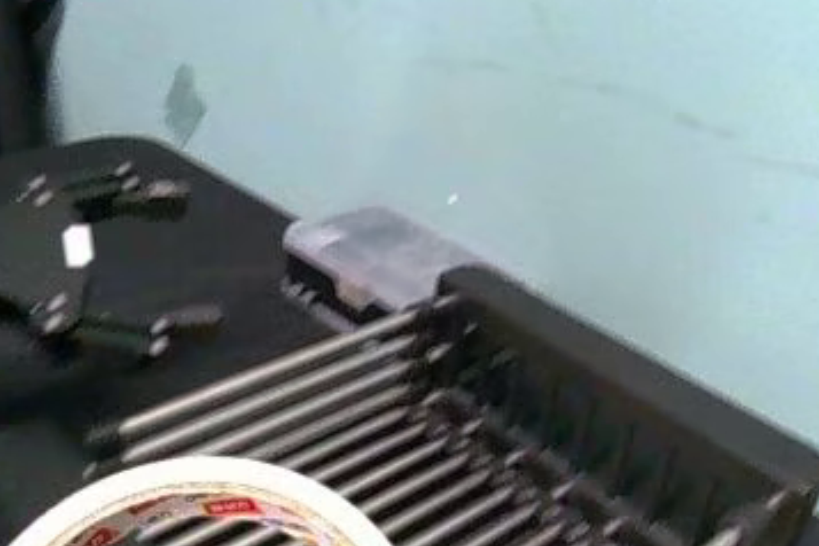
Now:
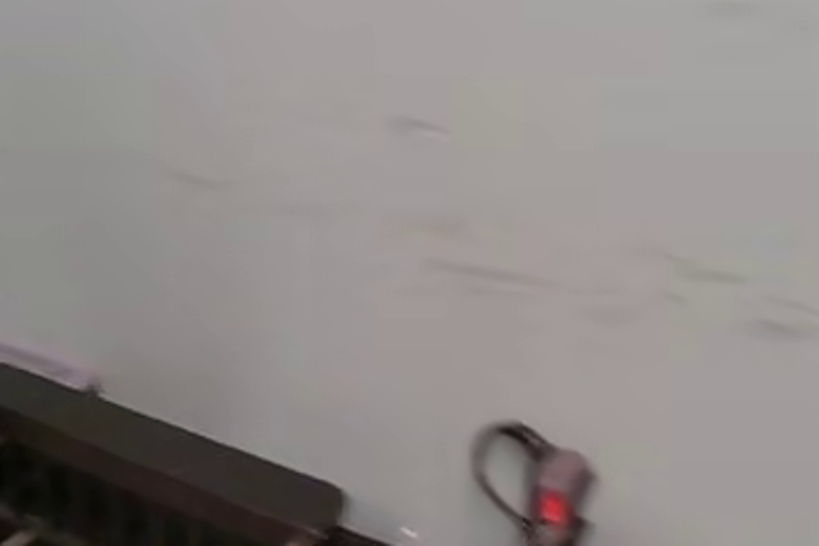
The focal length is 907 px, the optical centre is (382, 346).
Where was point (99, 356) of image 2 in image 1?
[549, 271]
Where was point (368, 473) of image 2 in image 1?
[811, 438]
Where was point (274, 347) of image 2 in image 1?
[742, 298]
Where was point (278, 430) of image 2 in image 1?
[722, 376]
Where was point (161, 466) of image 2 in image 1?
[646, 394]
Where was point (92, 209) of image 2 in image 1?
[581, 136]
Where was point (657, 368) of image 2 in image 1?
out of view
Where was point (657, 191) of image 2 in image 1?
out of view
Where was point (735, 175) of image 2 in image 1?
out of view
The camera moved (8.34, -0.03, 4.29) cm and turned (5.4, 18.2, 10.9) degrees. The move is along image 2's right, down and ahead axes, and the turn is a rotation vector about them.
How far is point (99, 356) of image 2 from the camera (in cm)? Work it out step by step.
Match in image 1: (549, 271)
Lens distortion: small
Without the rotation = (549, 271) rotated by (-5.4, -18.2, -10.9) degrees = (251, 355)
Shift in x = 251 − 99 = 152 px
Pixels from centre = 251 − 382 = -131 px
Depth = (focal length × move right − pixels from centre × move ahead) ÷ shift = (907 × 8.34 − (-131) × 4.29) ÷ 152 = (7564.38 − (-561.99)) ÷ 152 = 8126.37 ÷ 152 = 53.5 cm
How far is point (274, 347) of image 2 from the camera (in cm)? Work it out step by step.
Match in image 1: (742, 298)
Lens distortion: small
Without the rotation = (742, 298) rotated by (-5.4, -18.2, -10.9) degrees = (431, 348)
Shift in x = 431 − 274 = 157 px
Pixels from centre = 431 − 382 = 49 px
Depth = (focal length × move right − pixels from centre × move ahead) ÷ shift = (907 × 8.34 − 49 × 4.29) ÷ 157 = (7564.38 − 210.21) ÷ 157 = 7354.17 ÷ 157 = 46.8 cm
